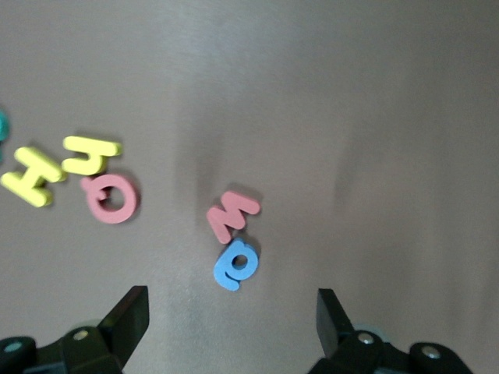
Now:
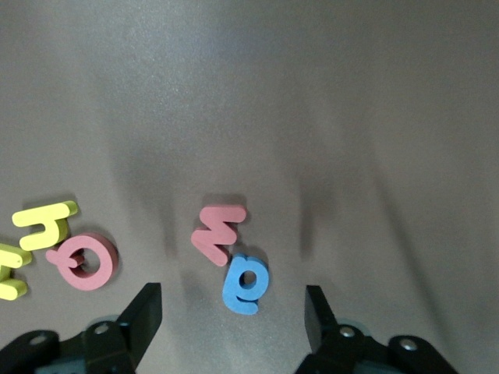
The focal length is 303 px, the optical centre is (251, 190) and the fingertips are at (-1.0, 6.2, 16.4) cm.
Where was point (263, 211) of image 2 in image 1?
[273, 212]
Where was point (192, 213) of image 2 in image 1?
[216, 192]
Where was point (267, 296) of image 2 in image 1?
[250, 280]
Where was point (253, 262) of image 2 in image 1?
[249, 250]
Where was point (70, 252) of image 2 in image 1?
[102, 186]
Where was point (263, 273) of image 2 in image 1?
[253, 261]
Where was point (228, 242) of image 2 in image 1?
[236, 226]
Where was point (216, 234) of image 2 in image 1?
[229, 217]
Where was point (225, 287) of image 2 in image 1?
[219, 261]
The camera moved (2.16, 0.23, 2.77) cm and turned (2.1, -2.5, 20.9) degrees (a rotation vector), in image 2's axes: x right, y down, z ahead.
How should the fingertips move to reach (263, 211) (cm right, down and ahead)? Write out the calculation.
In image 1: (273, 212)
Lens distortion: small
With the camera's turn undone = (273, 212) rotated by (-2.1, 2.5, -20.9) degrees = (295, 211)
Shift in x = 295 - 263 = 32 px
Pixels from centre = 295 - 251 = 44 px
Depth = (focal length * move right - pixels from centre * move ahead) / shift = (303 * 2.16 - 44 * 2.77) / 32 = (654.48 - 121.88) / 32 = 532.6 / 32 = 16.6 cm
Right of the camera = (x - centre x) * depth / focal length = (263 - 251) * 16.6 / 303 = 0.7 cm
Down from the camera = (y - centre y) * depth / focal length = (211 - 190) * 16.6 / 303 = 1.2 cm
From the fingertips = (right, down, depth) - fingertips = (0.7, 1.2, 16.6) - (-1.0, 6.2, 16.4) = (1.7, -5.0, 0.2) cm
Between the fingers? no
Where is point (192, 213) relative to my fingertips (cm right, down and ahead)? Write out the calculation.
In image 1: (216, 192)
Lens distortion: small
With the camera's turn undone = (216, 192) rotated by (-2.1, 2.5, -20.9) degrees = (234, 213)
Shift in x = 234 - 192 = 42 px
Pixels from centre = 234 - 251 = -17 px
Depth = (focal length * move right - pixels from centre * move ahead) / shift = (303 * 2.16 - (-17) * 2.77) / 42 = (654.48 - (-47.09)) / 42 = 701.57 / 42 = 16.7 cm
Right of the camera = (x - centre x) * depth / focal length = (192 - 251) * 16.7 / 303 = -3.3 cm
Down from the camera = (y - centre y) * depth / focal length = (213 - 190) * 16.7 / 303 = 1.3 cm
From the fingertips = (right, down, depth) - fingertips = (-3.3, 1.3, 16.7) - (-1.0, 6.2, 16.4) = (-2.3, -4.9, 0.3) cm
Between the fingers? no
